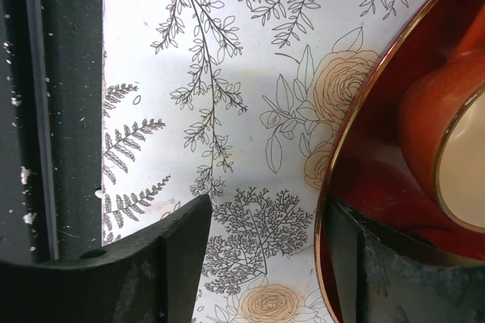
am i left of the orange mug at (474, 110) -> yes
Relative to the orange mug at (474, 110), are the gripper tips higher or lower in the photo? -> lower
